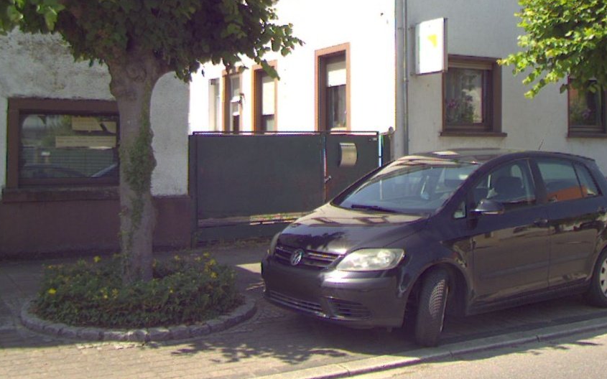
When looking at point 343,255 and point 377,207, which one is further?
point 377,207

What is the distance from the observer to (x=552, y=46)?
425 inches

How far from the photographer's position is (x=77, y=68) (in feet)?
31.9

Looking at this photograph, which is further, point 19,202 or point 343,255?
point 19,202

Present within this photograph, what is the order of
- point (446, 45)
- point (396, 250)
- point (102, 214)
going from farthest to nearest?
point (446, 45) → point (102, 214) → point (396, 250)

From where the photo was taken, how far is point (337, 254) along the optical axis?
5.70 m

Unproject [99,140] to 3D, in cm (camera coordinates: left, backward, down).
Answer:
(298, -1012, -68)

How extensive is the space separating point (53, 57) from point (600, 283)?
727 cm

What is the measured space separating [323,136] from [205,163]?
2.27m

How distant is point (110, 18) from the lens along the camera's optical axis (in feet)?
21.6

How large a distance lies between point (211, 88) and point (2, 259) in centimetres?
1221

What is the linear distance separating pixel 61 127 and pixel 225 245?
2.88m

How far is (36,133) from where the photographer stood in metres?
9.71

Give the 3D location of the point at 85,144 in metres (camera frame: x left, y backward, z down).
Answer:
(3.19, -10.10, -0.63)

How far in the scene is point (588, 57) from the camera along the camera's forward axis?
436 inches

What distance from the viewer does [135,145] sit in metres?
6.89

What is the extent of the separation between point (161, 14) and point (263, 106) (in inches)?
405

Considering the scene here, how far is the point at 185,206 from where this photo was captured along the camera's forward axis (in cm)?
1076

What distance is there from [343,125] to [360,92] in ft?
2.78

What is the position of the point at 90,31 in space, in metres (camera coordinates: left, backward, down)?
(2.06, -6.63, -1.46)

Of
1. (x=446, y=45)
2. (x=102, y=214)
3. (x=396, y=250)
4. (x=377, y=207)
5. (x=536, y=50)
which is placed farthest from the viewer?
(x=446, y=45)

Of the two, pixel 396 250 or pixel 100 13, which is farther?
pixel 100 13

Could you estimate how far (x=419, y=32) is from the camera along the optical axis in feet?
41.2
